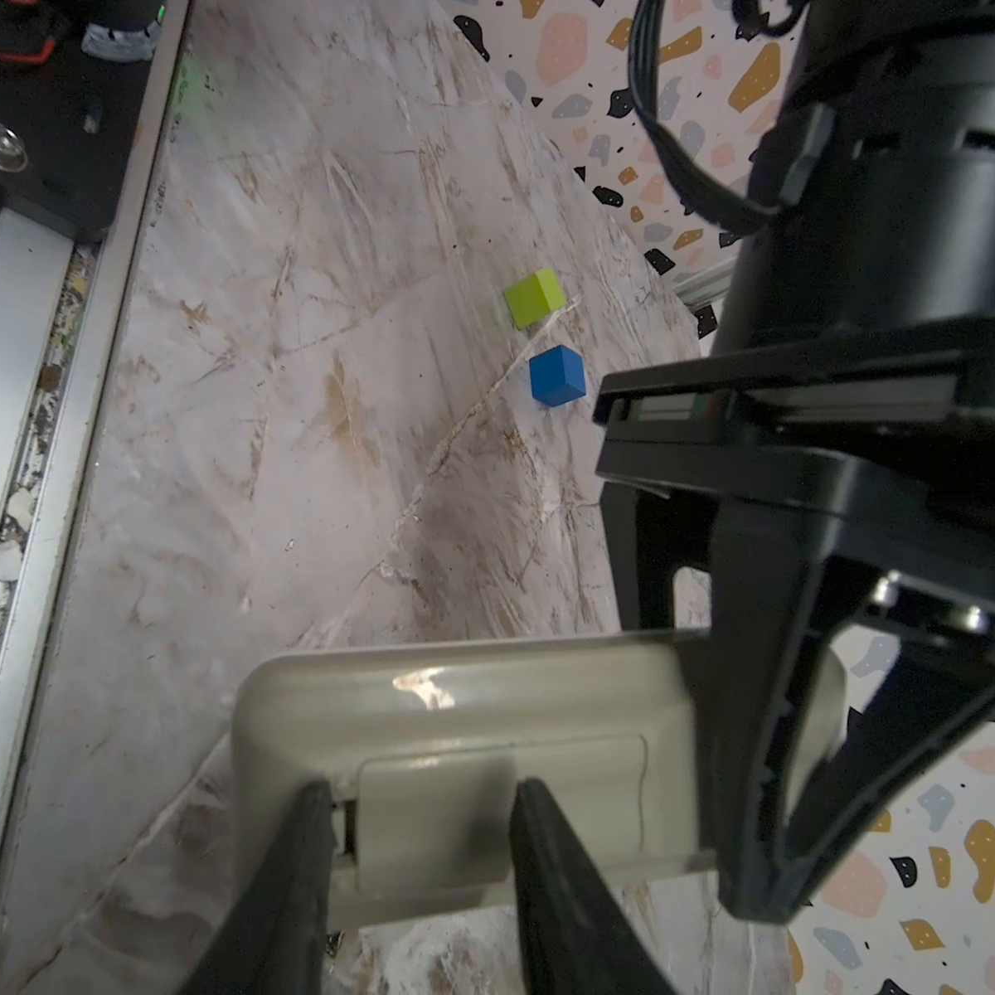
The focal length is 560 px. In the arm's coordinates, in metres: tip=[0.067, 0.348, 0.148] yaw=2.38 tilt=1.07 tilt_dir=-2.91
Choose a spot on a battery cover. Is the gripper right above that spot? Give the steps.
Battery cover: pixel (444, 801)
Going straight down, the gripper lands at: (408, 809)
Error right in the picture ≈ 0.005 m
Error up in the picture ≈ 0.001 m
Picture right, in the arm's axes = (cos(yaw), sin(yaw)) = (cos(2.38), sin(2.38)) = (-0.724, 0.690)
Picture up, in the arm's axes = (-sin(yaw), cos(yaw)) = (-0.690, -0.724)
Move = error right * picture right + error up * picture up = 0.005 * (-0.724, 0.690) + 0.001 * (-0.690, -0.724) = (-0.004, 0.003) m
Target = tip + move = (0.067, 0.348) + (-0.004, 0.003) = (0.063, 0.351) m
Length of the move = sqrt((-0.004)^2 + 0.003^2) = 0.005 m
Lined up (within 0.02 m)? 0.005 < 0.02, so yes
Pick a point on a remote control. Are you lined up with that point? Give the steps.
Remote control: pixel (462, 689)
Going straight down, the gripper lands at: (408, 809)
Error right in the picture ≈ 0.008 m
Error up in the picture ≈ 0.018 m
Picture right, in the arm's axes = (cos(yaw), sin(yaw)) = (cos(2.38), sin(2.38)) = (-0.724, 0.690)
Picture up, in the arm's axes = (-sin(yaw), cos(yaw)) = (-0.690, -0.724)
Move = error right * picture right + error up * picture up = 0.008 * (-0.724, 0.690) + 0.018 * (-0.690, -0.724) = (-0.018, -0.008) m
Target = tip + move = (0.067, 0.348) + (-0.018, -0.008) = (0.049, 0.340) m
Length of the move = sqrt((-0.018)^2 + (-0.008)^2) = 0.01970 m
Lined up (within 0.02 m)? 0.01970 < 0.02, so yes
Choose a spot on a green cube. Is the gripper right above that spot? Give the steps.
Green cube: pixel (535, 297)
Going straight down, the gripper lands at: (408, 809)
Error right in the picture ≈ 0.223 m
Error up in the picture ≈ 0.283 m
Picture right, in the arm's axes = (cos(yaw), sin(yaw)) = (cos(2.38), sin(2.38)) = (-0.724, 0.690)
Picture up, in the arm's axes = (-sin(yaw), cos(yaw)) = (-0.690, -0.724)
Move = error right * picture right + error up * picture up = 0.223 * (-0.724, 0.690) + 0.283 * (-0.690, -0.724) = (-0.357, -0.051) m
Target = tip + move = (0.067, 0.348) + (-0.357, -0.051) = (-0.290, 0.297) m
Length of the move = sqrt((-0.357)^2 + (-0.051)^2) = 0.361 m
Lined up (within 0.02 m)? 0.361 >= 0.02, so no
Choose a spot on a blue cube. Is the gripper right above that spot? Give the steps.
Blue cube: pixel (555, 374)
Going straight down, the gripper lands at: (408, 809)
Error right in the picture ≈ 0.246 m
Error up in the picture ≈ 0.233 m
Picture right, in the arm's axes = (cos(yaw), sin(yaw)) = (cos(2.38), sin(2.38)) = (-0.724, 0.690)
Picture up, in the arm's axes = (-sin(yaw), cos(yaw)) = (-0.690, -0.724)
Move = error right * picture right + error up * picture up = 0.246 * (-0.724, 0.690) + 0.233 * (-0.690, -0.724) = (-0.339, 0.001) m
Target = tip + move = (0.067, 0.348) + (-0.339, 0.001) = (-0.272, 0.349) m
Length of the move = sqrt((-0.339)^2 + 0.001^2) = 0.339 m
Lined up (within 0.02 m)? 0.339 >= 0.02, so no
